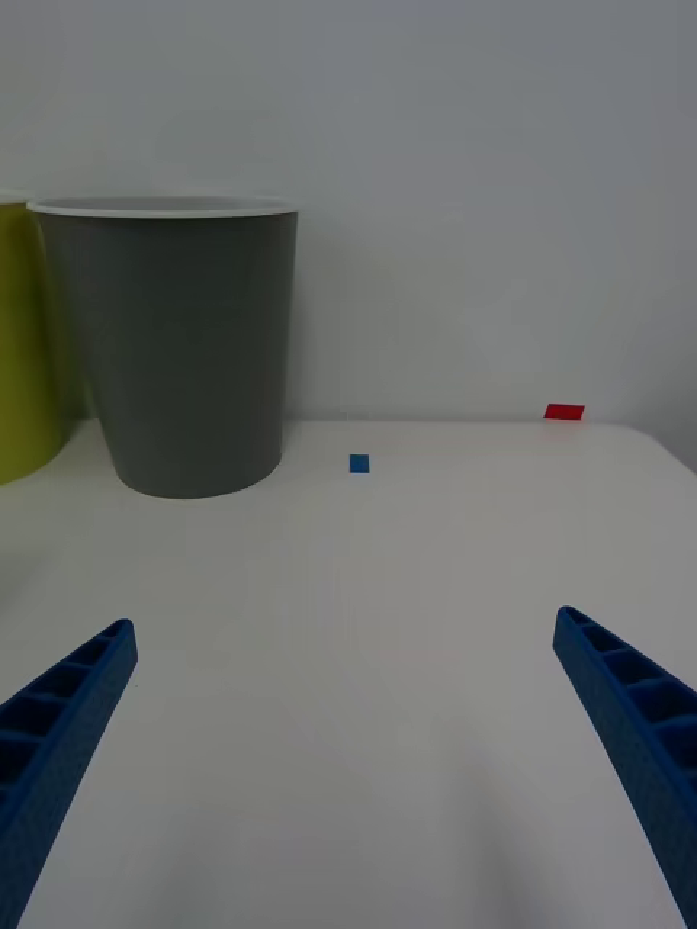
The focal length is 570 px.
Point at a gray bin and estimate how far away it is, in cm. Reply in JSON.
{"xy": [182, 337], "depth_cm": 41.4}
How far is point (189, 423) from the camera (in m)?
0.453
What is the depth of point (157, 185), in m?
0.532
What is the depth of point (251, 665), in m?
0.332
